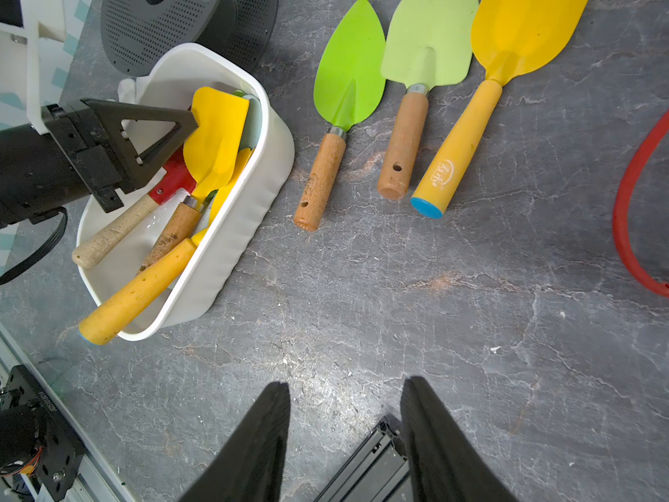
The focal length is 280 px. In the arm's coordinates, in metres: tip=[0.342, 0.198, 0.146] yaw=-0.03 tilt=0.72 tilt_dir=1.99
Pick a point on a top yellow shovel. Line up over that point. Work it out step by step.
Top yellow shovel: at (523, 32)
Spot straight below the gripper: (410, 342)
Gap right in the picture: about 0.094 m
Gap up in the picture: about 0.214 m
Picture right, in the arm's axes = (cos(yaw), sin(yaw)) = (cos(-0.03), sin(-0.03)) = (1.000, -0.030)
Picture up, in the arm's axes = (-sin(yaw), cos(yaw)) = (0.030, 1.000)
Move = gap right * picture right + gap up * picture up = 0.094 * (1.000, -0.030) + 0.214 * (0.030, 1.000) = (0.100, 0.211) m
Goal = tip + move = (0.342, 0.198) + (0.100, 0.211) = (0.442, 0.409) m
Length of the move = sqrt(0.100^2 + 0.211^2) = 0.233 m
Lined up before the move (within 0.02 m)? 0.233 >= 0.02, so no
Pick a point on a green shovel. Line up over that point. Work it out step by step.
Green shovel: at (350, 82)
Spot straight below the gripper: (410, 342)
Gap right in the picture: about -0.046 m
Gap up in the picture: about 0.216 m
Picture right, in the arm's axes = (cos(yaw), sin(yaw)) = (cos(-0.03), sin(-0.03)) = (1.000, -0.030)
Picture up, in the arm's axes = (-sin(yaw), cos(yaw)) = (0.030, 1.000)
Move = gap right * picture right + gap up * picture up = -0.046 * (1.000, -0.030) + 0.216 * (0.030, 1.000) = (-0.040, 0.217) m
Goal = tip + move = (0.342, 0.198) + (-0.040, 0.217) = (0.302, 0.415) m
Length of the move = sqrt((-0.040)^2 + 0.217^2) = 0.221 m
Lined up before the move (within 0.02 m)? 0.221 >= 0.02, so no
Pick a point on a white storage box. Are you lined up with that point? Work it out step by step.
White storage box: at (191, 67)
Spot straight below the gripper: (410, 342)
Gap right in the picture: about -0.195 m
Gap up in the picture: about 0.239 m
Picture right, in the arm's axes = (cos(yaw), sin(yaw)) = (cos(-0.03), sin(-0.03)) = (1.000, -0.030)
Picture up, in the arm's axes = (-sin(yaw), cos(yaw)) = (0.030, 1.000)
Move = gap right * picture right + gap up * picture up = -0.195 * (1.000, -0.030) + 0.239 * (0.030, 1.000) = (-0.188, 0.245) m
Goal = tip + move = (0.342, 0.198) + (-0.188, 0.245) = (0.154, 0.443) m
Length of the move = sqrt((-0.188)^2 + 0.245^2) = 0.309 m
Lined up (within 0.02 m)? 0.309 >= 0.02, so no
